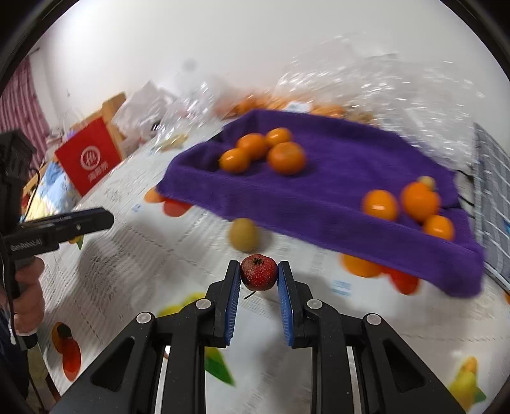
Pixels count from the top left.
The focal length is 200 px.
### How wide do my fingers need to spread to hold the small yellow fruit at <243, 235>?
approx. 24 millimetres

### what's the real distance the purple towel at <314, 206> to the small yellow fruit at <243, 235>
approx. 59 millimetres

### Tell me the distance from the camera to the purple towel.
approx. 145 millimetres

